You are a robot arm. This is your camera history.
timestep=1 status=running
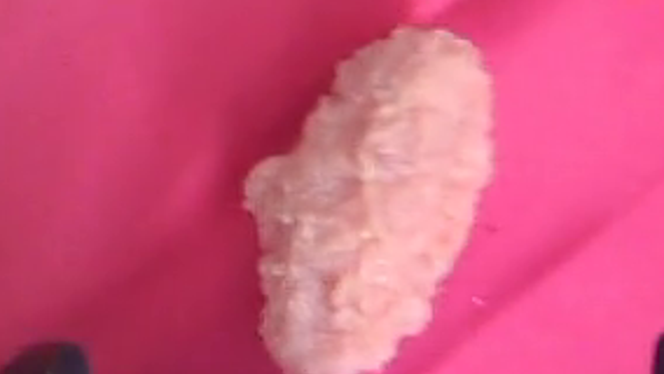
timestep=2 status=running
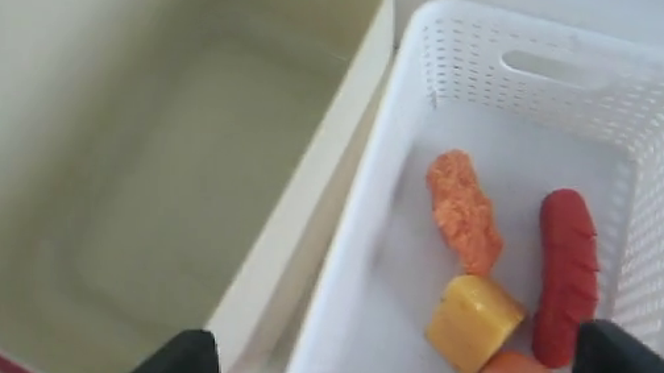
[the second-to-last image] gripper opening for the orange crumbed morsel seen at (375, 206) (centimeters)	4
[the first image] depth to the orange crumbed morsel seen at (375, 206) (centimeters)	21
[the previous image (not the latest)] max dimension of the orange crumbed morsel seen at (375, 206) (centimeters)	7
